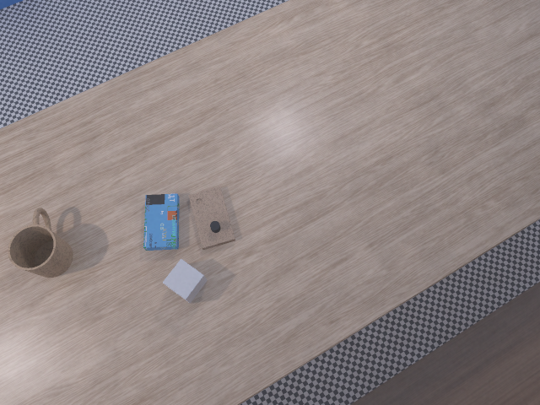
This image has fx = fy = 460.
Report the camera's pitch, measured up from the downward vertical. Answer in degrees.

20 degrees

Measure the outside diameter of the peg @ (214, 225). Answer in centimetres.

2 centimeters

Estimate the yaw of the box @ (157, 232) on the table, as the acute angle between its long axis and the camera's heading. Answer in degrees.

6 degrees

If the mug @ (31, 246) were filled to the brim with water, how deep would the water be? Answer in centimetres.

8 centimeters

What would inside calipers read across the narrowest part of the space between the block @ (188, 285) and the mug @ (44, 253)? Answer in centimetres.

18 centimeters

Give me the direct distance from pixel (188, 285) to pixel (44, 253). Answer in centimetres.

29 centimeters

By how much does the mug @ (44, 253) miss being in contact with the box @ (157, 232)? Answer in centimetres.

13 centimeters

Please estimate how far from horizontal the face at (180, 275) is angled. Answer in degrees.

0 degrees

